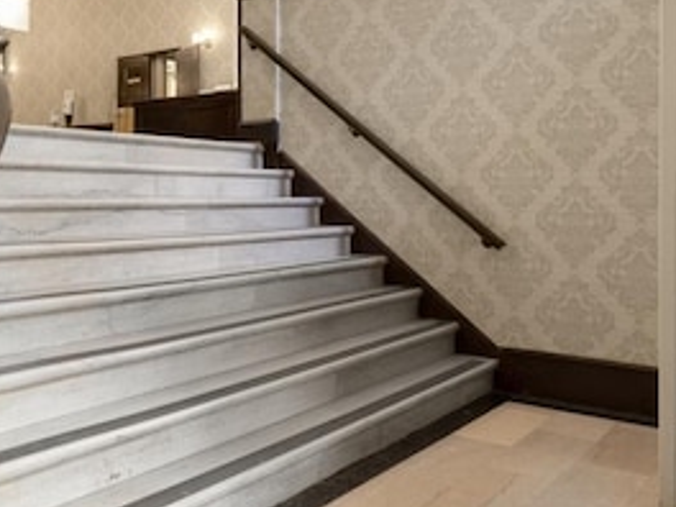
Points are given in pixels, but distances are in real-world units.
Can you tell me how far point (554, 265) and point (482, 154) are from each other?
0.68 m

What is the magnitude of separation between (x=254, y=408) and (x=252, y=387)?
0.08 m

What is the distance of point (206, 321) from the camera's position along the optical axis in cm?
336

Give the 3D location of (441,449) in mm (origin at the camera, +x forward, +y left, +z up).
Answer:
(3341, -433, -810)

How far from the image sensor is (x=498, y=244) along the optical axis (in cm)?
400

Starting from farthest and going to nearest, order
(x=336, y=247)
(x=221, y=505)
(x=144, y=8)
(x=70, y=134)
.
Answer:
1. (x=144, y=8)
2. (x=336, y=247)
3. (x=70, y=134)
4. (x=221, y=505)

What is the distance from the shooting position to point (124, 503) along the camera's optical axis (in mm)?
2403

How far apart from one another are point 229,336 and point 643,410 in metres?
1.98

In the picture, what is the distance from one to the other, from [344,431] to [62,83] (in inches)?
386

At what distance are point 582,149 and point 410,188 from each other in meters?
1.00

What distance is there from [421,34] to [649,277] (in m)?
1.76

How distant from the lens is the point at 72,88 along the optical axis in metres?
11.2

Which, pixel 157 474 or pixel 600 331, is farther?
pixel 600 331

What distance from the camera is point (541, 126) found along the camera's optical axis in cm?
386

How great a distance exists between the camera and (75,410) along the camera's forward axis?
2641mm

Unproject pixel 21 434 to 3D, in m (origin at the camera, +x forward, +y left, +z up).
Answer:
(2.44, 0.98, -0.55)

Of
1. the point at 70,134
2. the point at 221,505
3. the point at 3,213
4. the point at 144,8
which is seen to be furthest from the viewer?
the point at 144,8

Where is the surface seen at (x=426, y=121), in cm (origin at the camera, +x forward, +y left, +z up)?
(424, -49, 74)

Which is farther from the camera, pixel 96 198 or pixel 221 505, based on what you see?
pixel 96 198

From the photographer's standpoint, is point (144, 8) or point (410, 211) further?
point (144, 8)

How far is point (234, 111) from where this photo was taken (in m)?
5.45

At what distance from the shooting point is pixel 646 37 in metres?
3.52

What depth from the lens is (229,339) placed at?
320 cm
